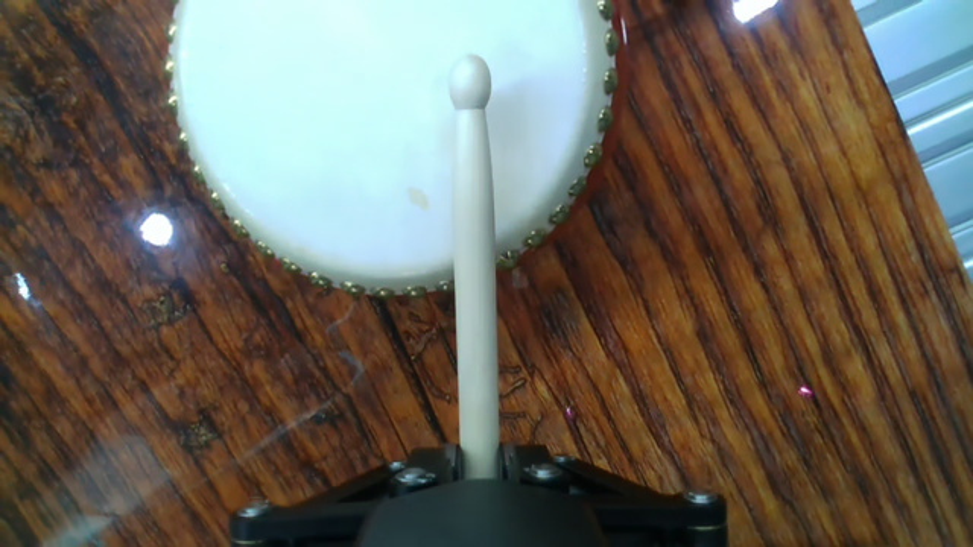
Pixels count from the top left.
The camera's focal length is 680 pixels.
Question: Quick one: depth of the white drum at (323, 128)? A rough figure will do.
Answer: ~0.25 m.

